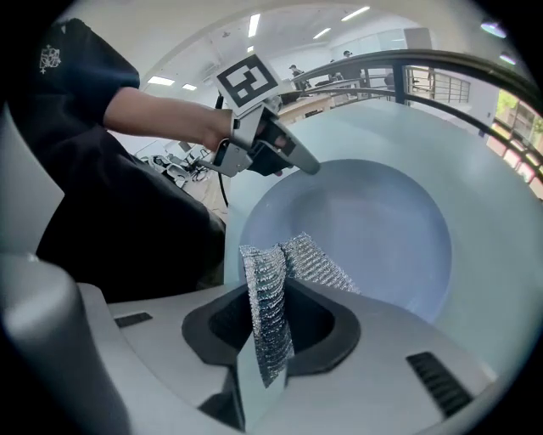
Identify the one closer to the camera: pixel <254, 296> or pixel <231, 241>.
pixel <254, 296>

Out of pixel <388, 256> and pixel <276, 216>, which one is the farther away?
pixel <276, 216>

Looking at this photo, is pixel <263, 269> or pixel <274, 111> farther from where the picture was taken?
pixel <274, 111>

